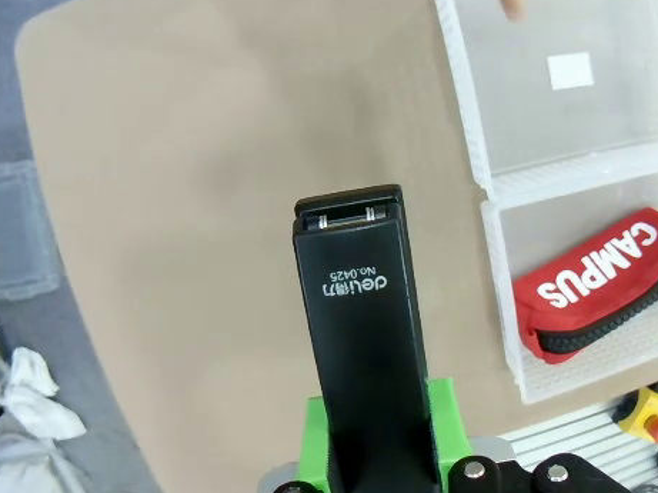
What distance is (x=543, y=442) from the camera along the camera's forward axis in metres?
0.742

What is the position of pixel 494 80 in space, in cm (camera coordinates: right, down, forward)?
(16.2, -16.6, 48.0)

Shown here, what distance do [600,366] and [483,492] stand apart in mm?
486

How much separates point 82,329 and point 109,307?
1101 millimetres

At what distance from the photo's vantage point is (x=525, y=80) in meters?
0.480

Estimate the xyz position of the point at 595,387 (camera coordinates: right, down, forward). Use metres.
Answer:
(0.332, 0.175, 0.570)

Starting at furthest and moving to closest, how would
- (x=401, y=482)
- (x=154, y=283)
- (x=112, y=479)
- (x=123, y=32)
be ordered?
(x=112, y=479) → (x=154, y=283) → (x=123, y=32) → (x=401, y=482)

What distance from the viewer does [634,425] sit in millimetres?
681

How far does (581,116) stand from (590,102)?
0.063 ft

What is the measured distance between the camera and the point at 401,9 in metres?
0.462

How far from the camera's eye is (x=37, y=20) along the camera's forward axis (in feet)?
1.463

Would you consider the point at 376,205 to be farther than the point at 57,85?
No

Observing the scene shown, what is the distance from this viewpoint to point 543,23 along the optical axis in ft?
1.528

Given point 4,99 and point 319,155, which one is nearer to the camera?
point 319,155

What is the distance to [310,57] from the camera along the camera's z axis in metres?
0.471

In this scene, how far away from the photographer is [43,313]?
4.765 feet

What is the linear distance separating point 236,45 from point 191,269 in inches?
8.87

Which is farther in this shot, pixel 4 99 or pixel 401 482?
pixel 4 99

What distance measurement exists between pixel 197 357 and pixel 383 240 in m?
0.463

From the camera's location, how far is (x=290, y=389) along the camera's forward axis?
55.2 cm

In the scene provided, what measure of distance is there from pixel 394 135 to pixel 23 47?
40.0 centimetres

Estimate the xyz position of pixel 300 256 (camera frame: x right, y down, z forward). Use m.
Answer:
(-0.007, 0.002, 0.123)

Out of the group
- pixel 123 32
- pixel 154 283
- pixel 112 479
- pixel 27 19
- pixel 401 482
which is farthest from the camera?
pixel 112 479
